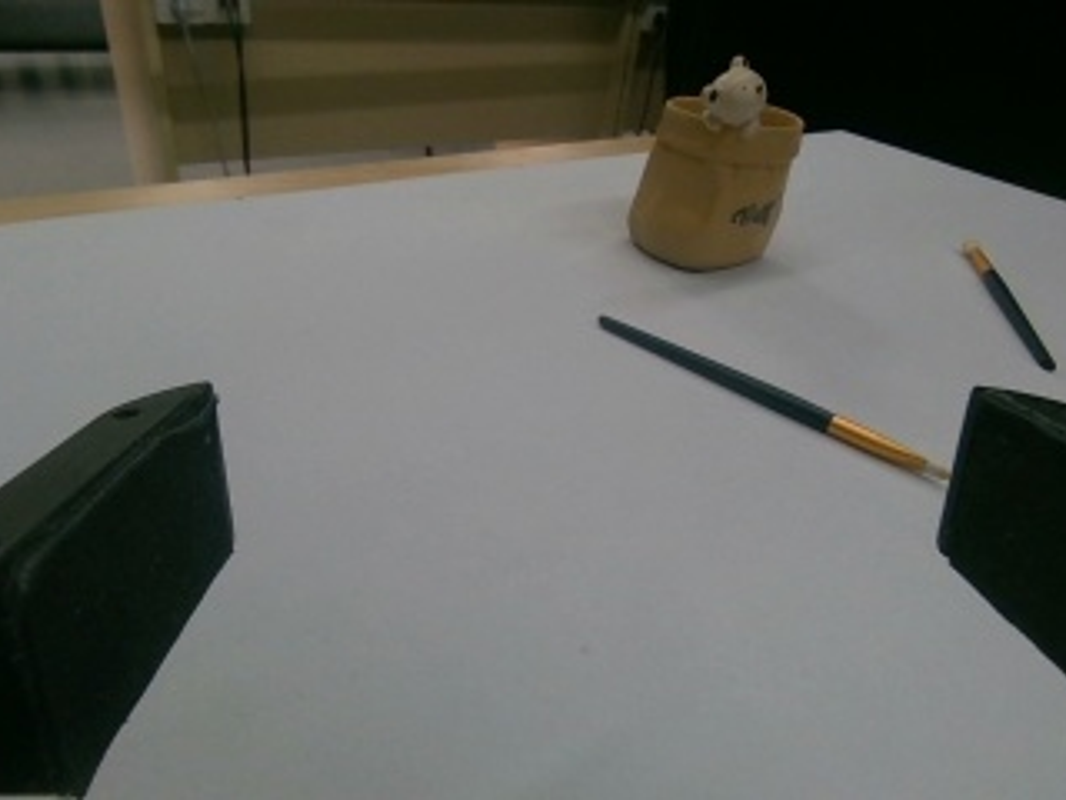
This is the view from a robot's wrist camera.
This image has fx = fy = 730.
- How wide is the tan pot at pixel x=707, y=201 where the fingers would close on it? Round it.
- about 0.07 m
